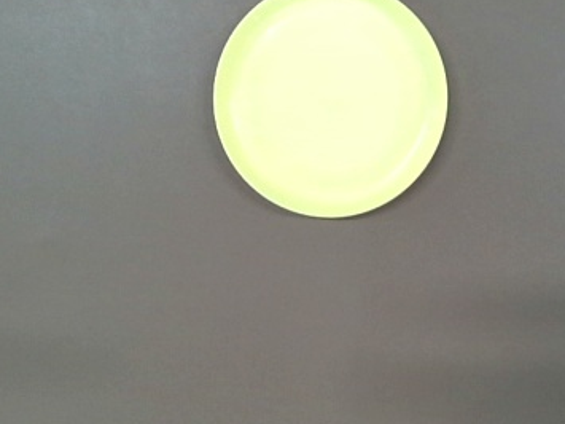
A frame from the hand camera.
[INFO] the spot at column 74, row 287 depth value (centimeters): 54.3
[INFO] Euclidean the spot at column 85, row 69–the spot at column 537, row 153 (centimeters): 37.6
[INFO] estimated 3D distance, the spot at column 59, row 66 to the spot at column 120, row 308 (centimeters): 20.9
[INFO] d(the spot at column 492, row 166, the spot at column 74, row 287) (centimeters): 37.0
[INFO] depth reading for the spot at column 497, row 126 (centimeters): 49.1
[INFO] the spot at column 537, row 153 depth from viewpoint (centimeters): 48.9
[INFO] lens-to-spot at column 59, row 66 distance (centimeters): 52.4
